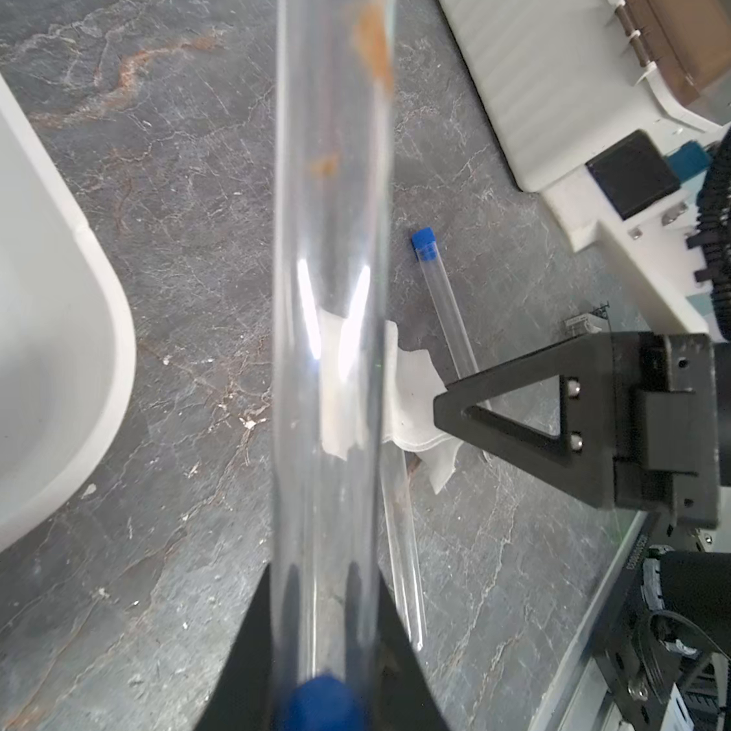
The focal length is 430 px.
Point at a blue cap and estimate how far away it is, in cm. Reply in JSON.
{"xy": [321, 712], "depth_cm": 5.8}
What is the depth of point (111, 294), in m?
0.13
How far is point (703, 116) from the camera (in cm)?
36.8
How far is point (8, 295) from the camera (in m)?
0.17
